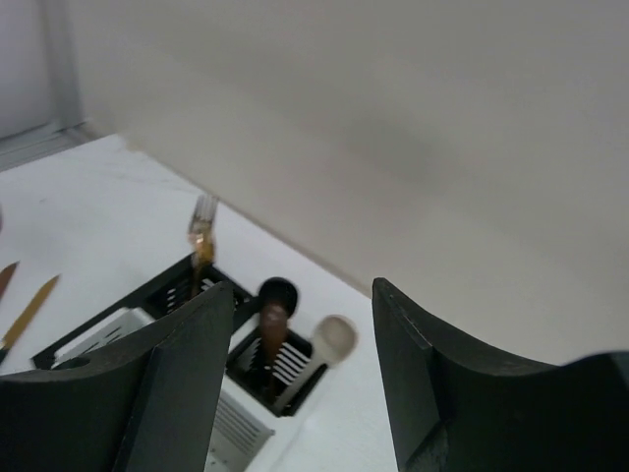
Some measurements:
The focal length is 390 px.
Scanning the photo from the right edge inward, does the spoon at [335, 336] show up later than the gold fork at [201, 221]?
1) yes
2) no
2) no
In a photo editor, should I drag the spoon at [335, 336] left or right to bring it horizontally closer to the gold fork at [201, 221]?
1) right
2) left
2) left
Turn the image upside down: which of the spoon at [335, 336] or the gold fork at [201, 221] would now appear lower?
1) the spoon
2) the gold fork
2) the gold fork
